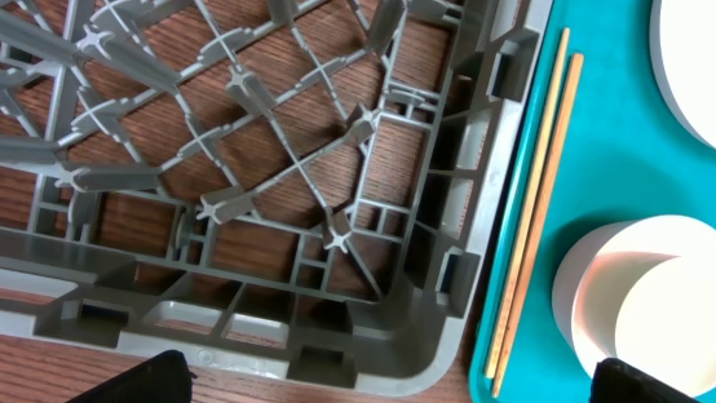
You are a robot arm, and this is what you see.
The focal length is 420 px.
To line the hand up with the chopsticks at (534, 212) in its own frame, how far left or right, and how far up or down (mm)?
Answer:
Right: 95 mm, then down: 43 mm
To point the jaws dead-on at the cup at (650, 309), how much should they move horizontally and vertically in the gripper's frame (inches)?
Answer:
Right: 5.1 in, then down: 2.3 in
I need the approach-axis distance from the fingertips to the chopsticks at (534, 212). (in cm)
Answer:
18.6 cm
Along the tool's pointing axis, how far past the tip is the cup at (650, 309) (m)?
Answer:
0.100 m
